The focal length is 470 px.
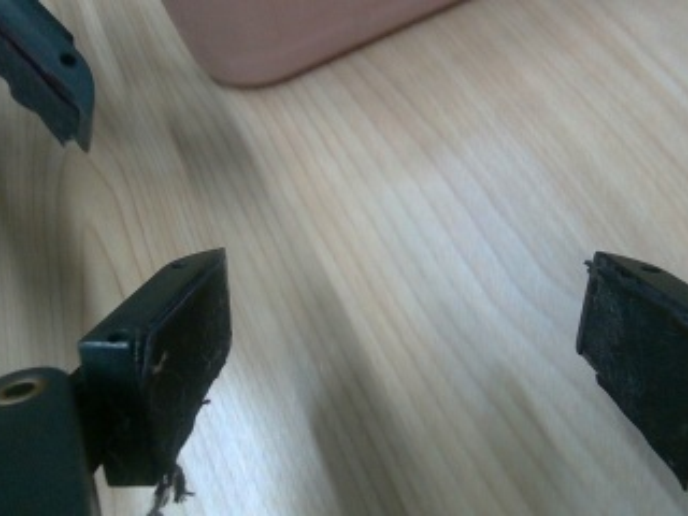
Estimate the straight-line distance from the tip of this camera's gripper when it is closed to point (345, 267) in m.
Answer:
0.04

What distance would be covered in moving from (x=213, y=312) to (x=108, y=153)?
0.12 meters

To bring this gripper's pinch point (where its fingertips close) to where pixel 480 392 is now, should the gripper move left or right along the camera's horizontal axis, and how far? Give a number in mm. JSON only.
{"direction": "right", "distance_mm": 25}

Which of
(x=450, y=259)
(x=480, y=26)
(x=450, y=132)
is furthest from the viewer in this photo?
(x=480, y=26)

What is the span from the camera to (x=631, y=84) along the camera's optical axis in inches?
6.55

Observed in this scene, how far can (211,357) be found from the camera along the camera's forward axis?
8.8cm

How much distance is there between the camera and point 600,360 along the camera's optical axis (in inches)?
3.51

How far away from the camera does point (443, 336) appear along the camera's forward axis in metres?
0.13

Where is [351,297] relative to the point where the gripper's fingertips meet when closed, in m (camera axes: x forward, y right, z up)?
(0.031, -0.010, -0.006)

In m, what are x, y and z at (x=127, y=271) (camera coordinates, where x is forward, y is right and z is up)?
(0.157, -0.071, -0.005)

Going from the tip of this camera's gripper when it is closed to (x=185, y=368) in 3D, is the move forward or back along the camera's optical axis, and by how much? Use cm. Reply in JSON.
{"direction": "back", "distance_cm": 3.5}

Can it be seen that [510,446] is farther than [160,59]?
No

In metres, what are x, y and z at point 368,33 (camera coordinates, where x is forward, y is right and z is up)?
(0.183, 0.010, 0.089)

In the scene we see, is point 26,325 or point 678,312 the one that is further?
point 26,325

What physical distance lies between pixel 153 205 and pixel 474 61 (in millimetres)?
132

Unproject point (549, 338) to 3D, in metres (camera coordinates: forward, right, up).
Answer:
(0.130, 0.058, -0.023)

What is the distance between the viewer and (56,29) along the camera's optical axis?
105 mm

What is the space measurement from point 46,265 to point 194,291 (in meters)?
0.11

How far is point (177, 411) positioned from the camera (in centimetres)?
7.4

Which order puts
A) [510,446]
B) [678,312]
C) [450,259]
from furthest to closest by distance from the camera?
[450,259] → [510,446] → [678,312]

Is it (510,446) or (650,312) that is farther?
(510,446)

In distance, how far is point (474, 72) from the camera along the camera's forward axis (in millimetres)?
178

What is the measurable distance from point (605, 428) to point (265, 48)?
16.1 cm

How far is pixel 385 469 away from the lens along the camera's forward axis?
0.12 m

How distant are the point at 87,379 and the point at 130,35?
0.20 m

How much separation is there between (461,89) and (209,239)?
0.353ft

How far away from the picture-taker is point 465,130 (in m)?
0.17
